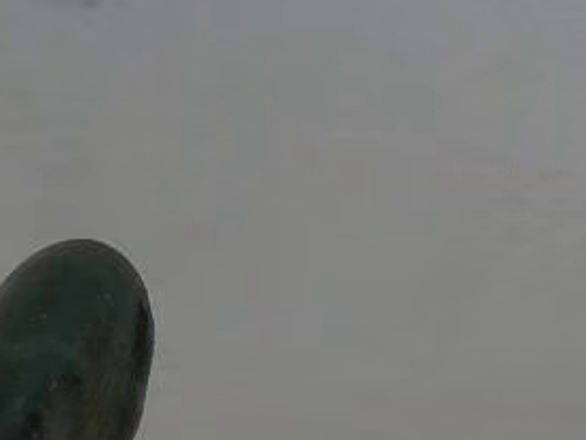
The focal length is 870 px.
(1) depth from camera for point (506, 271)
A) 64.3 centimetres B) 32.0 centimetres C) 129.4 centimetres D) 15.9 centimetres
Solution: A
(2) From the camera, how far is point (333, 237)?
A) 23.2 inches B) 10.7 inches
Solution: A
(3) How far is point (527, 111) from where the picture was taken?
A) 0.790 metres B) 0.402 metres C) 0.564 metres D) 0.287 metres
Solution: C
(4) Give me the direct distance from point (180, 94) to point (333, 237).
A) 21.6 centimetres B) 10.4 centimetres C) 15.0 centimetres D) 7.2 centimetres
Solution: C
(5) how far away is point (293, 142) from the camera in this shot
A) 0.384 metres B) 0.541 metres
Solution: B
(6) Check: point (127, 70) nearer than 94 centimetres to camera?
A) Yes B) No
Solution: A
